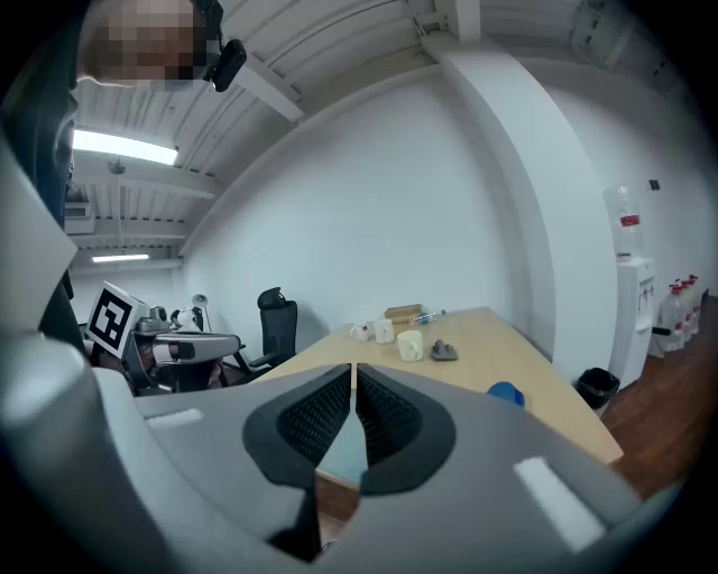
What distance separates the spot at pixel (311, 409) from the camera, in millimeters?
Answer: 65
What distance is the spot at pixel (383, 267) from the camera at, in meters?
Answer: 1.133
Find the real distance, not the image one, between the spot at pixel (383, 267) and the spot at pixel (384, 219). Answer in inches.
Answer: 13.0
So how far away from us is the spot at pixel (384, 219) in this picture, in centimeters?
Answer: 109.6
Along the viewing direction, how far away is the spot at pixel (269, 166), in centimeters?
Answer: 141.3
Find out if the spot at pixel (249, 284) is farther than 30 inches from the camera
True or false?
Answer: true
